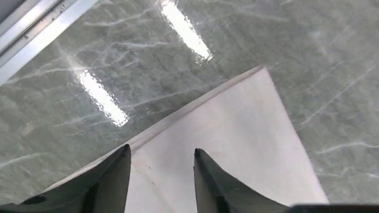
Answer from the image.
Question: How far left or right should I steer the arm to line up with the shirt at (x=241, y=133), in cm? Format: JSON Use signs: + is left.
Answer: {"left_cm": -6.8}

